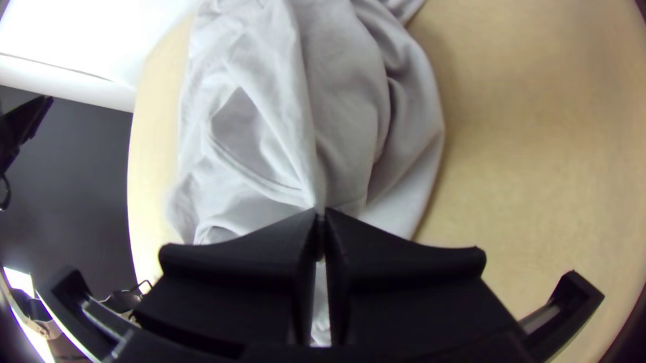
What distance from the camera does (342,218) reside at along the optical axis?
0.083m

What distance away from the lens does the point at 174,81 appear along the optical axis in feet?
1.193

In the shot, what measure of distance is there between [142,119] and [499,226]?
67.9cm

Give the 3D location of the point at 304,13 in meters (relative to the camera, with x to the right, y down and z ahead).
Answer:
(-0.014, -0.113, 0.162)

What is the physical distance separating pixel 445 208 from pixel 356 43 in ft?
0.449

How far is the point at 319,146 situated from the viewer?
0.129 meters

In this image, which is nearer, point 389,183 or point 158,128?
point 389,183

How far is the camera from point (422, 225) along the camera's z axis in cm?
15.2

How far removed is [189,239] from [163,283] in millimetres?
293

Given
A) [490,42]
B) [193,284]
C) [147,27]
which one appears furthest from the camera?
[147,27]

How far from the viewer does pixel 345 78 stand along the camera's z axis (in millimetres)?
147

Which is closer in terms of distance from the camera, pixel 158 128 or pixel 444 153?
pixel 444 153

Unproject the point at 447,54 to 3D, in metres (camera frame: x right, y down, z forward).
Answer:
(0.102, -0.081, 0.156)

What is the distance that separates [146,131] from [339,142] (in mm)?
507

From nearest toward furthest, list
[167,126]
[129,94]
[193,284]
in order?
[193,284]
[167,126]
[129,94]

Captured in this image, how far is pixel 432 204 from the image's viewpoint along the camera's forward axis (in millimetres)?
152

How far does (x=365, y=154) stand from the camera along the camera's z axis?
0.433ft

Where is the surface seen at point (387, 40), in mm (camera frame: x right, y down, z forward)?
(52, -89, 162)

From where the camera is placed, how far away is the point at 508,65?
13.0 centimetres

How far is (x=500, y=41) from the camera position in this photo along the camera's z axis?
0.434ft

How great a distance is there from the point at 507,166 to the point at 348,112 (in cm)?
12.4
